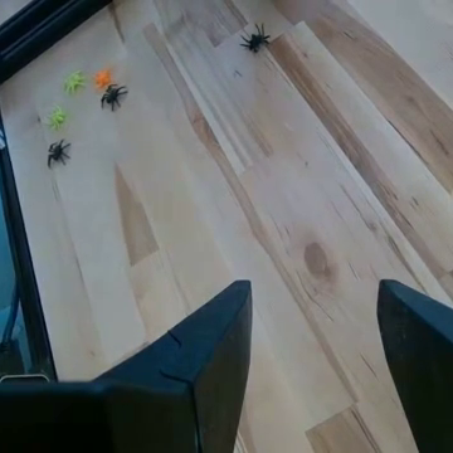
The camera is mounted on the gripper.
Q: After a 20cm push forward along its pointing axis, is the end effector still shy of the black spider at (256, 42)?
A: Yes
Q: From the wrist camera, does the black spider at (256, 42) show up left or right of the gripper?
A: Left
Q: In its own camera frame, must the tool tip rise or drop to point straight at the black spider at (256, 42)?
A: Up
